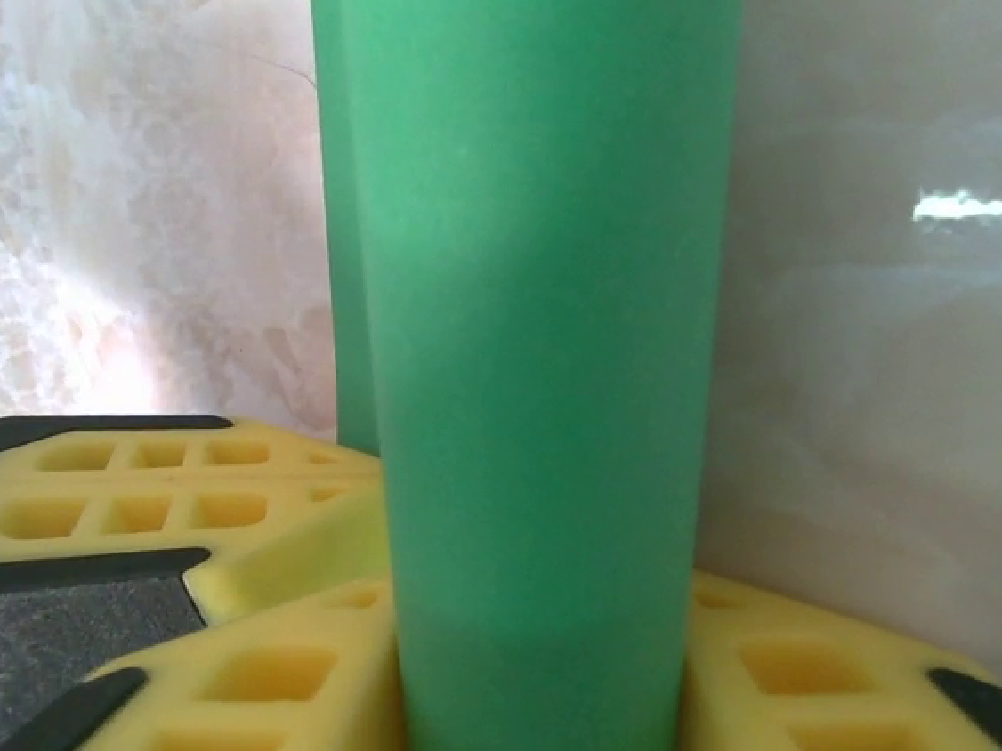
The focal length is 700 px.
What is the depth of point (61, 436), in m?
0.114
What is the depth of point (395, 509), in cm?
6.1
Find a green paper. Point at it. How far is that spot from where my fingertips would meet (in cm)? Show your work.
Where the fingertips would meet: at (541, 595), depth ≈ 9.3 cm
Green paper: at (541, 43), depth ≈ 4.3 cm
Forward = object depth − fingertip depth = 4.3 − 9.3 = -5.0 cm
Right of the fingertips ≈ 0.0 cm
Down from the fingertips ≈ -5.3 cm
Distance = √(forward² + right² + down²) = √((-5.0)² + 0.0² + (-5.3)²) = 7.3 cm
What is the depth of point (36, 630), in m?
0.078
